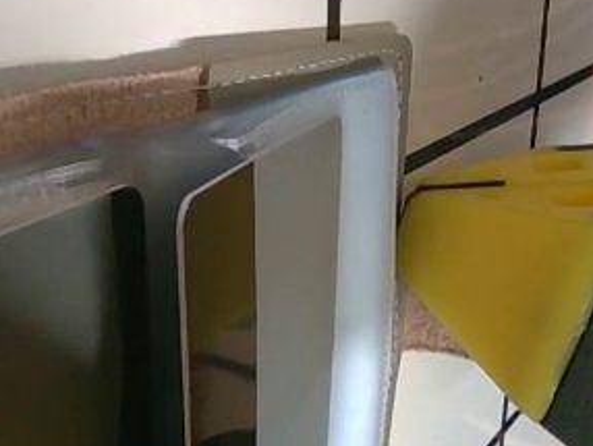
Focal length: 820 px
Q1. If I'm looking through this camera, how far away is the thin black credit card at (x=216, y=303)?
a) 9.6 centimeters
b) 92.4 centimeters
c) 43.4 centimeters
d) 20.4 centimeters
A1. a

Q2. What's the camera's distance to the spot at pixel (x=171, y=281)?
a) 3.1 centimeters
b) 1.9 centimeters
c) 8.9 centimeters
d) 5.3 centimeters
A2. c

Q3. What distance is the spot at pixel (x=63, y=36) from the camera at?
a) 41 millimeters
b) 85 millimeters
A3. b

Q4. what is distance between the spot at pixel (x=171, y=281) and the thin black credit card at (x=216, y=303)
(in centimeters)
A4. 0.9 centimeters

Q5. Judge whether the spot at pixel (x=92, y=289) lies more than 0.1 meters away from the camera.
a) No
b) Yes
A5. a

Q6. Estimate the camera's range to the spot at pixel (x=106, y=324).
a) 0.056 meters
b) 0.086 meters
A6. b

